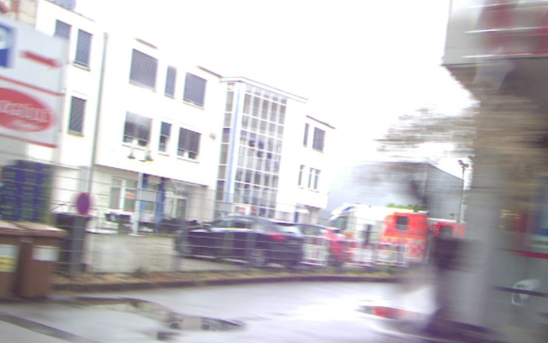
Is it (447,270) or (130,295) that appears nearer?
(447,270)

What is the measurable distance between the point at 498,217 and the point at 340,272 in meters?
13.2

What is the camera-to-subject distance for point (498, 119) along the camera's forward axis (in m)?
4.99

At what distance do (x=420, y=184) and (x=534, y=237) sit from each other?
3983 millimetres

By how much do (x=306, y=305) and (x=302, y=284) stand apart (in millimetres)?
3993

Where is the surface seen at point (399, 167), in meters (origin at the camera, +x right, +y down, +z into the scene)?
(1.01, -0.03, 4.77)

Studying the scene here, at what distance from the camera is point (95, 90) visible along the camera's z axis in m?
31.2

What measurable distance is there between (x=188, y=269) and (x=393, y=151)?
9772 mm

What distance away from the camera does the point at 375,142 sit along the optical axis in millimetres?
4968

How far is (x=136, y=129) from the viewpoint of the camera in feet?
109

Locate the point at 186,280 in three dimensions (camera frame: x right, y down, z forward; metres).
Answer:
(-1.84, 2.20, 12.48)

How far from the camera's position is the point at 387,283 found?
66.3ft

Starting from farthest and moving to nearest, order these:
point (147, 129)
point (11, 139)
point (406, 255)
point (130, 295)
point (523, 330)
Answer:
point (147, 129) → point (406, 255) → point (130, 295) → point (11, 139) → point (523, 330)

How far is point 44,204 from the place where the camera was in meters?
9.93

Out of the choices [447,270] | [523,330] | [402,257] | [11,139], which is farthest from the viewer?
[402,257]

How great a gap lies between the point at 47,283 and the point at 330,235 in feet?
40.8

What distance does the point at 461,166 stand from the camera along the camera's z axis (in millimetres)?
4900

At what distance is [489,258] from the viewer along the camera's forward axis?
5.81 meters

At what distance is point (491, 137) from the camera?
4.79 meters

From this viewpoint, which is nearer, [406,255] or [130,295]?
[130,295]

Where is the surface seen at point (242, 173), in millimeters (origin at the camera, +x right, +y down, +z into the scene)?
(-2129, 184, 41674)

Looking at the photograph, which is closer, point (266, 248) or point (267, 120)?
point (266, 248)

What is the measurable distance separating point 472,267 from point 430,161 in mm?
998
